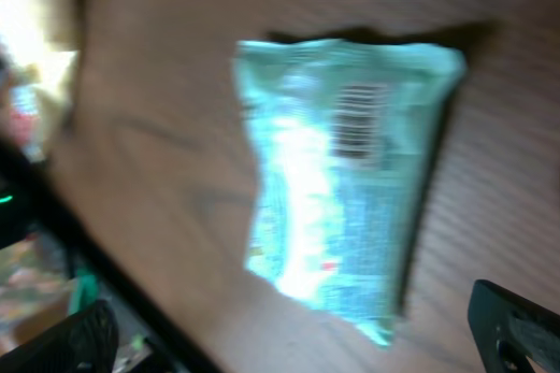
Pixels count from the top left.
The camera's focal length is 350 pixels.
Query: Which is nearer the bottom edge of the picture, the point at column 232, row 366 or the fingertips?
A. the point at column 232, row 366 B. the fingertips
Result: A.
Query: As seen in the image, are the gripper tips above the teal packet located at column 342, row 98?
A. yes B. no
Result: B.
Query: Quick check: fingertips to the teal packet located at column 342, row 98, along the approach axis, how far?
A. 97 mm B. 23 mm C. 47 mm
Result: C.
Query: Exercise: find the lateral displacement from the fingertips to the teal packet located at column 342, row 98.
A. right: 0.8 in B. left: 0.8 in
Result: A.
